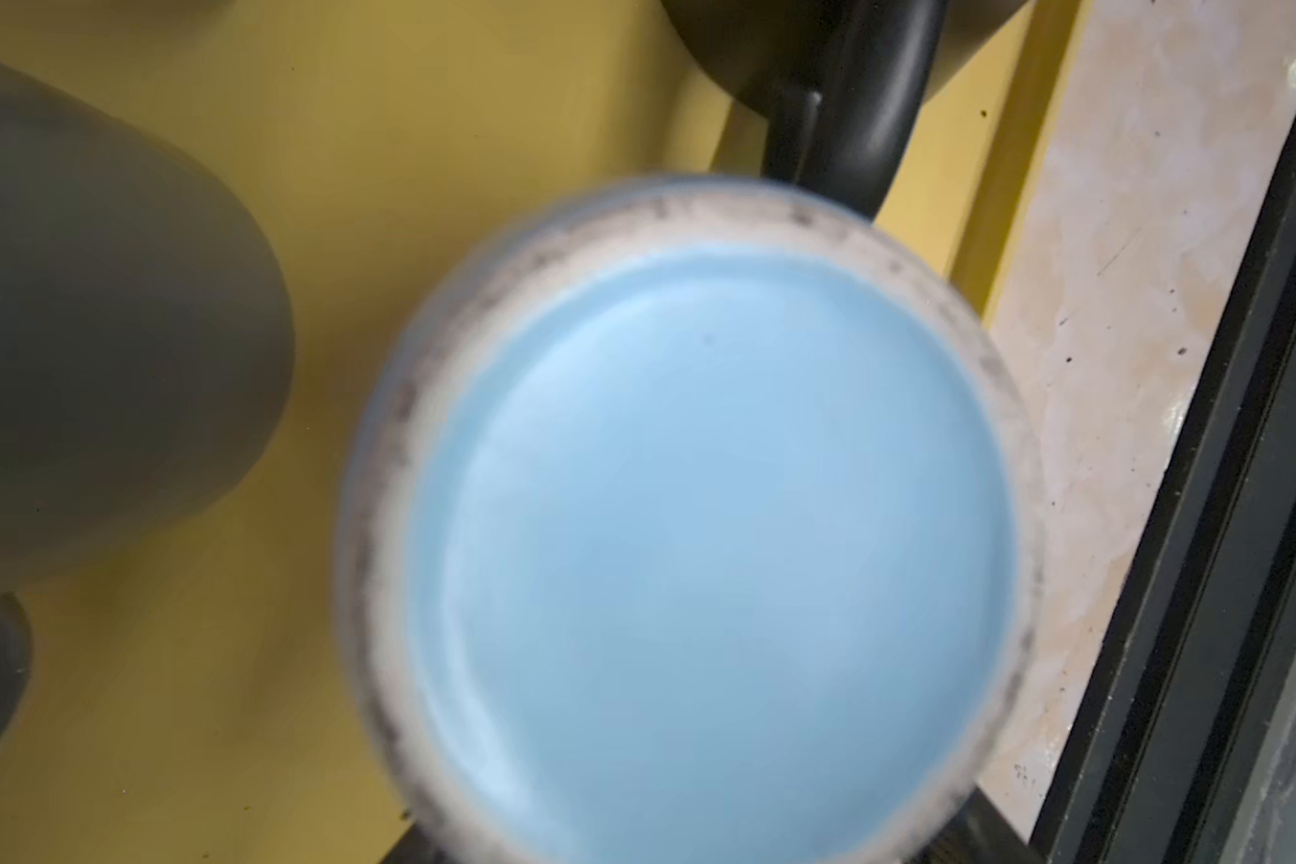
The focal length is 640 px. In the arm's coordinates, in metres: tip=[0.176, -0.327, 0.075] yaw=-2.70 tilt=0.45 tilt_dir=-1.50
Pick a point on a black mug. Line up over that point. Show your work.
Black mug: at (32, 304)
Spot straight below the gripper: (655, 626)
Offset right in the image ≈ -0.079 m
Offset up in the image ≈ 0.064 m
Image right, in the arm's axes = (cos(yaw), sin(yaw)) = (cos(-2.70), sin(-2.70)) = (-0.904, -0.427)
Image up, in the arm's axes = (-sin(yaw), cos(yaw)) = (0.427, -0.904)
Move = offset right · image right + offset up · image up = -0.079 · (-0.904, -0.427) + 0.064 · (0.427, -0.904) = (0.099, -0.024) m
Target = tip + move = (0.176, -0.327) + (0.099, -0.024) = (0.275, -0.351) m
Distance to move = √(0.099² + (-0.024)²) = 0.102 m
Already lined up (within 0.02 m)? 0.102 ≥ 0.02, so no
